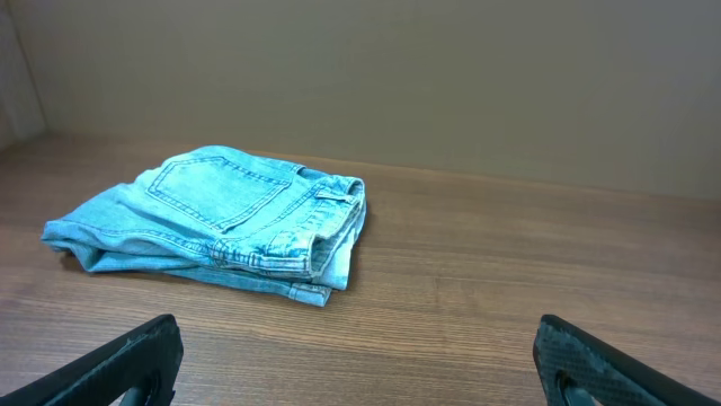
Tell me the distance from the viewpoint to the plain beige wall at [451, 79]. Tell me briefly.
Roughly 21.8 inches.
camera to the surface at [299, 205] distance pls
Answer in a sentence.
It's roughly 16.4 inches from the lens.
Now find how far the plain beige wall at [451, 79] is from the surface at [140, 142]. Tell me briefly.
Roughly 20.3 inches.
